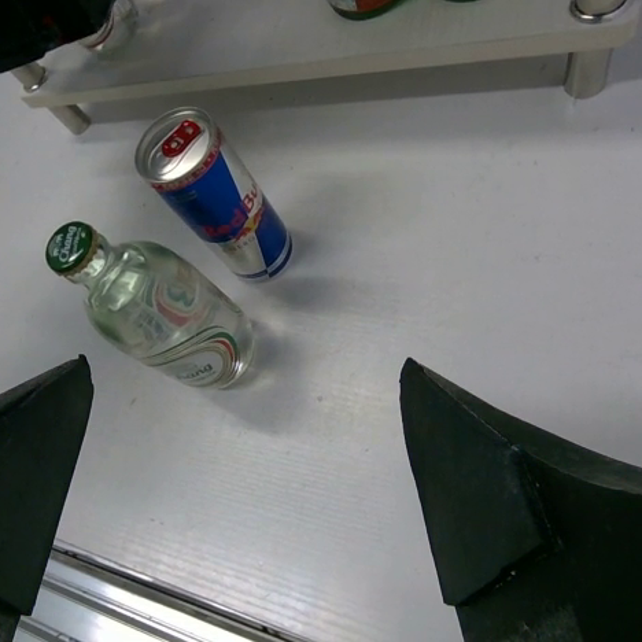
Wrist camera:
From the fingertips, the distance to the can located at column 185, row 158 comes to 18 centimetres.
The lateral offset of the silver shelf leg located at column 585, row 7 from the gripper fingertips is 19 centimetres right.
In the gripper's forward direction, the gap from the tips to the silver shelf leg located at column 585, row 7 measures 25 centimetres.
